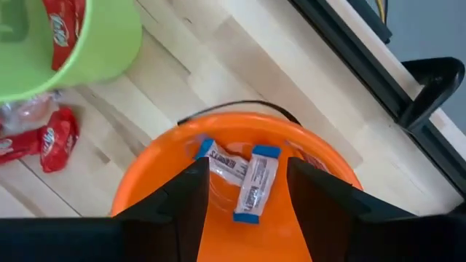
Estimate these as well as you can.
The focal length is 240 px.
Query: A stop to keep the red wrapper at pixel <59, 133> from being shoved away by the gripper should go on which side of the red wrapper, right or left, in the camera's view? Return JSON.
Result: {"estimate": "left"}
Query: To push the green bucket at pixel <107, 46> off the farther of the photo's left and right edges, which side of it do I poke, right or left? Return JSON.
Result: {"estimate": "left"}
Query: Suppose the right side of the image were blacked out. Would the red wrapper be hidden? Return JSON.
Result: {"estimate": "no"}
